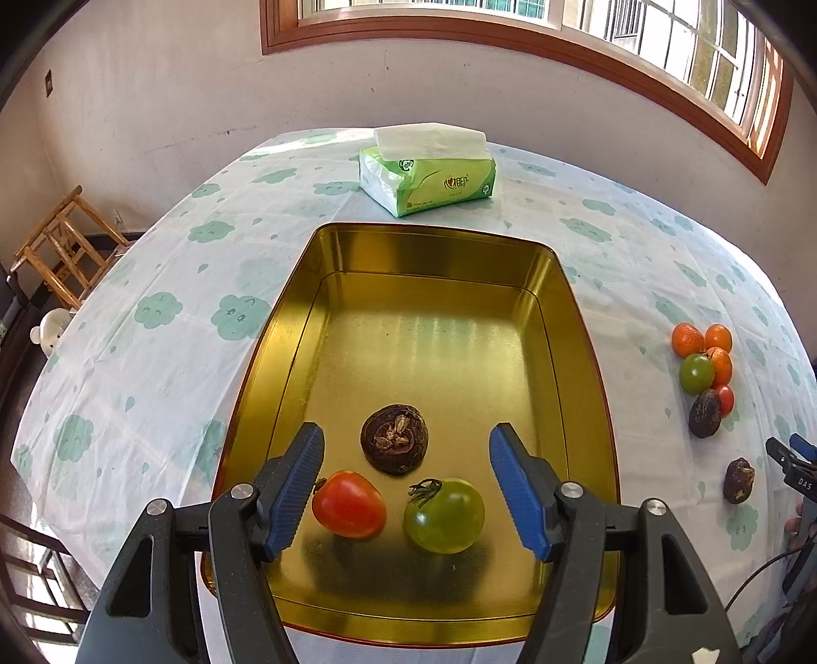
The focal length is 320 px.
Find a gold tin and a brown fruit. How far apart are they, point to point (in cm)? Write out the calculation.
Gold tin: pixel (438, 327), depth ≈ 22.3 cm
Brown fruit: pixel (394, 439), depth ≈ 15.1 cm
Offset in the image plane ≈ 6.6 cm
Depth offset = 22.3 - 15.1 = 7.2 cm
Total distance = √(offset in the image plane² + depth offset²) = √(6.6² + 7.2²) = 9.8 cm
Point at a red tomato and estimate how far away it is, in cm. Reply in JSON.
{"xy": [349, 504], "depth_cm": 12.6}
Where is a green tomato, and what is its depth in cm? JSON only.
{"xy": [446, 516], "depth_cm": 12.1}
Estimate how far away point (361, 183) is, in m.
0.340
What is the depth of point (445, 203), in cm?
31.9
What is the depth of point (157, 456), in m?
0.151
